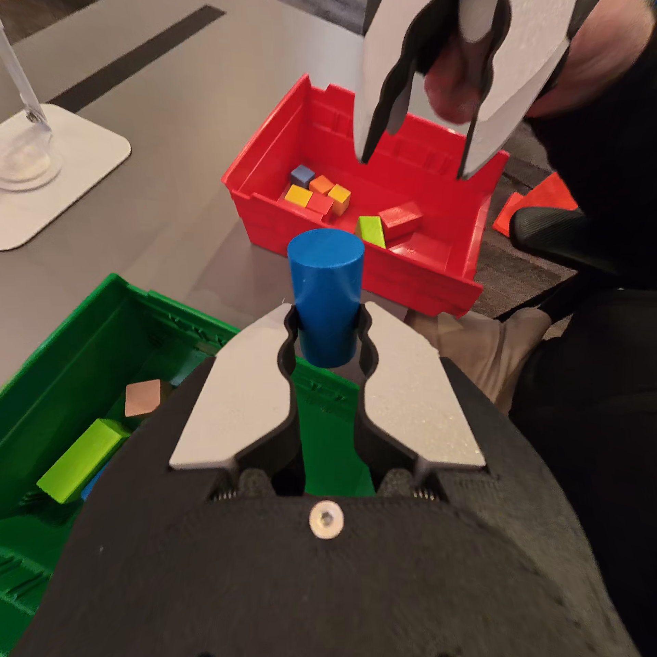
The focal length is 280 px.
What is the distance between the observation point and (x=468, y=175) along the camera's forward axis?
12.7cm

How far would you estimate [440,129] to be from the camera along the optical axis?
34.7 centimetres

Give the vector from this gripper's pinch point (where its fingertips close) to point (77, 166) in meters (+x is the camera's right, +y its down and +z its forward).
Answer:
(-0.344, -0.212, 0.235)

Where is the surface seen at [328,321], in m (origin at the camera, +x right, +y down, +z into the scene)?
(0.000, -0.003, 0.116)

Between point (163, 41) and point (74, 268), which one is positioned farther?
point (163, 41)

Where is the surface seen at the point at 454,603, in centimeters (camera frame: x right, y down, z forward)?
(1.8, 4.0, 4.0)

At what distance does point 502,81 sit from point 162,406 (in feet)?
0.57

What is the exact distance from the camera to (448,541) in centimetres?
4.6

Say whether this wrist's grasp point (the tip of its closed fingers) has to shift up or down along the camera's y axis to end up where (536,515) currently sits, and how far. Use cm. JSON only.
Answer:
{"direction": "down", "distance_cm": 4.6}

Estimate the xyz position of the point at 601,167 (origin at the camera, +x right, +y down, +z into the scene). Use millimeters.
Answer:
(243, -144, 246)

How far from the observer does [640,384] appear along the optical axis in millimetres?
225

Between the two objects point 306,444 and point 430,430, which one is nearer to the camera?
point 430,430

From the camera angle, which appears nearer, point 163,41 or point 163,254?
point 163,254

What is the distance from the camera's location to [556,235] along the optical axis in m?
0.34

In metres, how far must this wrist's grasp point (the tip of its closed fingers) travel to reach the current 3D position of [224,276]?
0.25

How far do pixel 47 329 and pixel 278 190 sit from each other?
1.049 feet

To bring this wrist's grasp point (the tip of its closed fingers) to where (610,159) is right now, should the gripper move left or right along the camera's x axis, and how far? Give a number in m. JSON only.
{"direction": "right", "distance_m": 0.243}

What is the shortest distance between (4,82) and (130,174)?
268 millimetres

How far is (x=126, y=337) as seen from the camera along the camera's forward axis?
25.9 cm

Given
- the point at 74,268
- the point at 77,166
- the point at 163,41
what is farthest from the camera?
the point at 163,41

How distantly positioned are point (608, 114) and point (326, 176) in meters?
0.32

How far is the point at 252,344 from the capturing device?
98mm

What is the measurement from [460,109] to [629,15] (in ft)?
0.30

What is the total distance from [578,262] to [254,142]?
0.41 metres

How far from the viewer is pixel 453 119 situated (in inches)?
7.83

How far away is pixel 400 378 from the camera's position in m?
0.08

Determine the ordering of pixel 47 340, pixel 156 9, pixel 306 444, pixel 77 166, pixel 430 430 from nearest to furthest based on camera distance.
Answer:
pixel 430 430 < pixel 47 340 < pixel 306 444 < pixel 77 166 < pixel 156 9
